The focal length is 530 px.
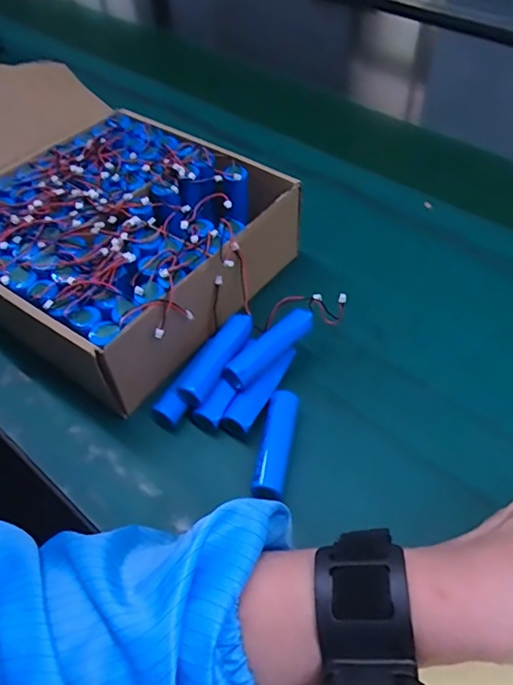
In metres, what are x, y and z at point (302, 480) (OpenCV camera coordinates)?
(0.027, 0.081, 0.312)

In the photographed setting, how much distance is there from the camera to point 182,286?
324mm

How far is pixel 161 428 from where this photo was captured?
0.338 metres

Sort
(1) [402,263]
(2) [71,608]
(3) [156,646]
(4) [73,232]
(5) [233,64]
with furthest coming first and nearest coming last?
(5) [233,64] → (1) [402,263] → (4) [73,232] → (2) [71,608] → (3) [156,646]

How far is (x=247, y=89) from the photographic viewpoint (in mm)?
1565

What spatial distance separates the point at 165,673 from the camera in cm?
19.0

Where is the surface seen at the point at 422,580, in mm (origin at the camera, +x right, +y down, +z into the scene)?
(64, 91, 202)

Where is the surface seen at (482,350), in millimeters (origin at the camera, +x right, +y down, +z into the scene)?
(161, 6, 376)

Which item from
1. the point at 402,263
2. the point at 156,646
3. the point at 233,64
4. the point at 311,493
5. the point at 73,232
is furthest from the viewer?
the point at 233,64

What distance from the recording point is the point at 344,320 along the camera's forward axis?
38.1 cm

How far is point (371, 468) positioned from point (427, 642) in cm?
12.9

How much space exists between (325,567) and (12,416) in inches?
9.57

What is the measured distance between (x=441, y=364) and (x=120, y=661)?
0.266 m

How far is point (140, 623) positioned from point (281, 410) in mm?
157

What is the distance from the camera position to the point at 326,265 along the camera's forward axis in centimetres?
42.9

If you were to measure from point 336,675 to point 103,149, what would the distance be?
0.385 m

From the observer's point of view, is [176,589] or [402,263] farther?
[402,263]

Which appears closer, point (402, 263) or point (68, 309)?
point (68, 309)

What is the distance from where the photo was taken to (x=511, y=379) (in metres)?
0.359

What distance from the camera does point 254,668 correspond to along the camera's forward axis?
0.208 meters

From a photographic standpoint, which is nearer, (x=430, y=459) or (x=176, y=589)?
(x=176, y=589)

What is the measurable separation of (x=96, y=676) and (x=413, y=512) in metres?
0.182

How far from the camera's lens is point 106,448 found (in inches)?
13.08
